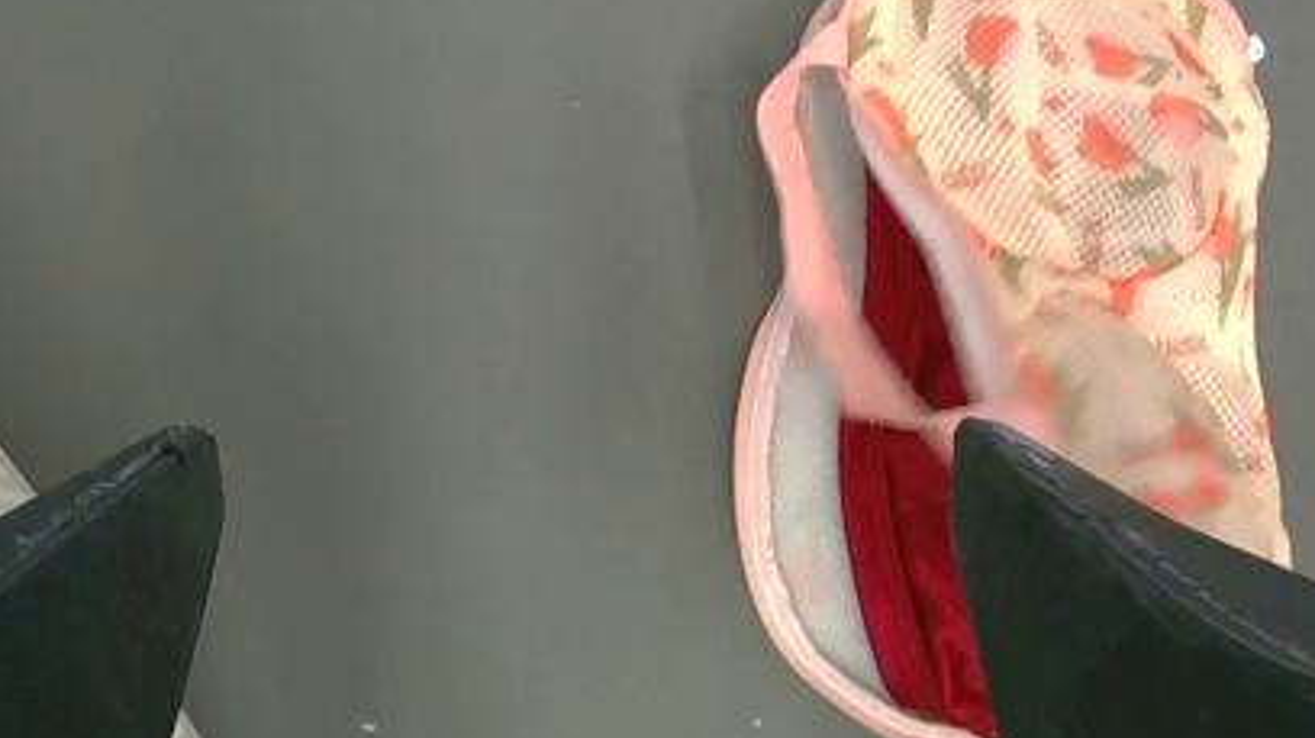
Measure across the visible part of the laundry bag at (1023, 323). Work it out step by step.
Real size: about 17.7 cm
Opposite edges: (760, 335), (1253, 313)
Size in pixels = sqrt((1253 - 760)^2 + (335 - 313)^2) = 493 px
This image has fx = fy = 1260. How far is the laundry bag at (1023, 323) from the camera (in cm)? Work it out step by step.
Distance from the camera = focal length * real size / size in pixels = 1260 * 17.7 / 493 = 45.2 cm
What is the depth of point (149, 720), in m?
0.126
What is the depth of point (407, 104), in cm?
44.9
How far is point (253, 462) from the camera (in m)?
0.420
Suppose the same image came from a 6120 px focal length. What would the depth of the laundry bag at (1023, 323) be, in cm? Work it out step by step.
Distance from the camera = focal length * real size / size in pixels = 6120 * 17.7 / 493 = 219.7 cm
